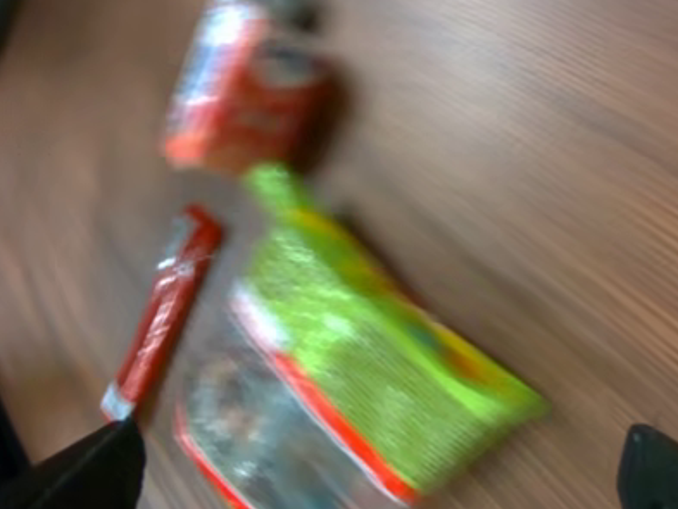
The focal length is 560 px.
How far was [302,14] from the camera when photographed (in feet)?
0.908

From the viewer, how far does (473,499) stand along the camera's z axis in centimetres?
21.8

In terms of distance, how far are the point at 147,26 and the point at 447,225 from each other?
0.252 m

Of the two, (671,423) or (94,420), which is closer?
(671,423)

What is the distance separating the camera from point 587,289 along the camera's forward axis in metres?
0.193

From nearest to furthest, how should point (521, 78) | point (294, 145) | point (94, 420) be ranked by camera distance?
point (521, 78) < point (294, 145) < point (94, 420)

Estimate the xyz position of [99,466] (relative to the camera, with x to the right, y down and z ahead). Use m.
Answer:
(-0.034, 0.031, 0.084)

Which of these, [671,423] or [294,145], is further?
[294,145]

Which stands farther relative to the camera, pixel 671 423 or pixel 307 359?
pixel 307 359

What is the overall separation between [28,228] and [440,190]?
1.187 ft

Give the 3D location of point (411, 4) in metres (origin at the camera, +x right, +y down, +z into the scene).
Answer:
(0.032, -0.110, 0.241)

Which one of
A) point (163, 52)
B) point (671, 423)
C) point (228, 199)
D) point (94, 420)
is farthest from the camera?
point (94, 420)

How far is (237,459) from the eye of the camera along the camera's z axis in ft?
0.847

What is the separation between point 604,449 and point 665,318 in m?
0.050

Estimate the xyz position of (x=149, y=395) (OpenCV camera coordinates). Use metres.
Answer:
(-0.114, 0.086, 0.350)

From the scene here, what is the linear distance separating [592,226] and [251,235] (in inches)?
6.79

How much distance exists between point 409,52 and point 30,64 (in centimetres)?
35.8

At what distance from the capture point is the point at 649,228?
0.181 meters

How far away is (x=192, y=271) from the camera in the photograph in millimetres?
318

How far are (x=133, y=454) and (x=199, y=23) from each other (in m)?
0.293

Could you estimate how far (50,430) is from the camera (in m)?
0.425

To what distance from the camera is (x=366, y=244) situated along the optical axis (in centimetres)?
25.3

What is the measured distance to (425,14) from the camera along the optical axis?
236 millimetres
